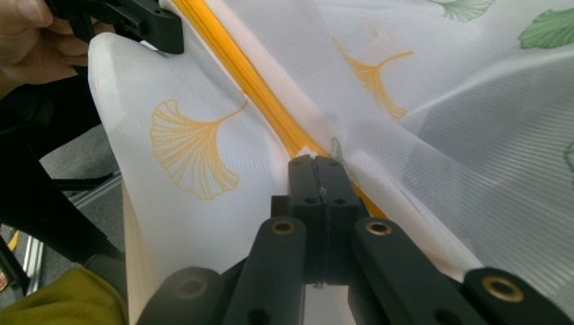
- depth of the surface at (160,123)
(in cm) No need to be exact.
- I'd estimate 14 cm.
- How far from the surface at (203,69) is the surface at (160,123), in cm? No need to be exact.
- It comes to 4 cm.
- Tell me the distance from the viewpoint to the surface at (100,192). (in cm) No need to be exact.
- Maybe 132 cm.
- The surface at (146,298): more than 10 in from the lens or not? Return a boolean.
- False
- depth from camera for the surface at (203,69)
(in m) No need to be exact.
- Roughly 0.16 m from the viewpoint.
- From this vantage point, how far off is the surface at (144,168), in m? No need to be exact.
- Estimated at 0.13 m.
